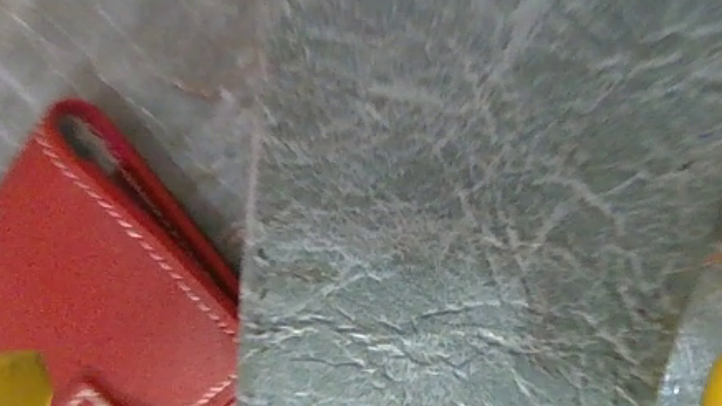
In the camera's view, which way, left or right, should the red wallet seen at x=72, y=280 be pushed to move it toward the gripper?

right

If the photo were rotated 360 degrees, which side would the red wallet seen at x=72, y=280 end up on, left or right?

left

